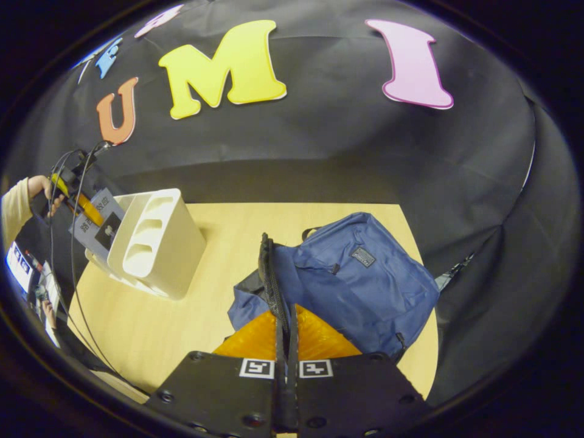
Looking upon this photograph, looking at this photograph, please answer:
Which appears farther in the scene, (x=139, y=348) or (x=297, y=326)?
(x=139, y=348)

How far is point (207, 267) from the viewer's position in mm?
478

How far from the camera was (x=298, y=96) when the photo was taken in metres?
0.378

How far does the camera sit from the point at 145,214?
0.392m

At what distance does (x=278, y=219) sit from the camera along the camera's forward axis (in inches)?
23.31

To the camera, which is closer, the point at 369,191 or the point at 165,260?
the point at 165,260

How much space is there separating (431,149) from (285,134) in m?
0.363

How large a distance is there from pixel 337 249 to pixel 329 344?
0.364 m

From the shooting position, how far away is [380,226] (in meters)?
0.439

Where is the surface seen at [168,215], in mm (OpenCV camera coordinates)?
(-269, -16, 382)

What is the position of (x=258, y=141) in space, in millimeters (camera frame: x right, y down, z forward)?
(-82, -229, 478)

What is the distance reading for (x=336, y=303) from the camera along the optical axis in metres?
0.336

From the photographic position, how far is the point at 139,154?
1.803 feet

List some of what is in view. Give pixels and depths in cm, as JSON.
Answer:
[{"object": "schoolbag", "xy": [361, 286], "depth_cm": 36.5}]

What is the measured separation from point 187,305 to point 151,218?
0.253 metres

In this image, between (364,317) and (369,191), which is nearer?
(364,317)

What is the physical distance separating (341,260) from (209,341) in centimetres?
35.7

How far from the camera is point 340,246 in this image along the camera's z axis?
0.439 meters
